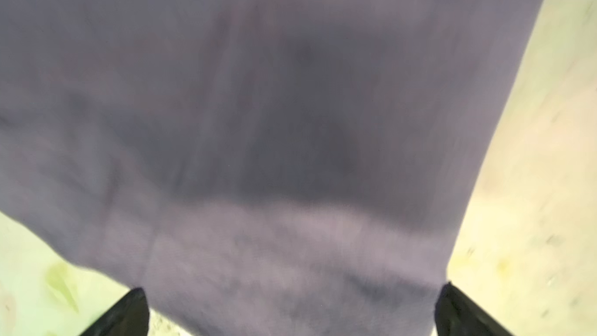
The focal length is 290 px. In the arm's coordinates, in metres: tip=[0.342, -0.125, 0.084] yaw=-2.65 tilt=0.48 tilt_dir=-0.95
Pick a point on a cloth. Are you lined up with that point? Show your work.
Cloth: pixel (218, 35)
Spot straight below the gripper: (296, 225)
Error right in the image ~ -0.046 m
Error up in the image ~ 0.099 m
Image right, in the arm's axes = (cos(yaw), sin(yaw)) = (cos(-2.65), sin(-2.65)) = (-0.882, -0.472)
Image up, in the arm's axes = (-sin(yaw), cos(yaw)) = (0.472, -0.882)
Move = error right * image right + error up * image up = -0.046 * (-0.882, -0.472) + 0.099 * (0.472, -0.882) = (0.087, -0.066) m
Goal = tip + move = (0.342, -0.125) + (0.087, -0.066) = (0.429, -0.191) m
Distance to move = sqrt(0.087**2 + (-0.066)**2) = 0.109 m
Lined up (within 0.02 m)? 0.109 >= 0.02, so no
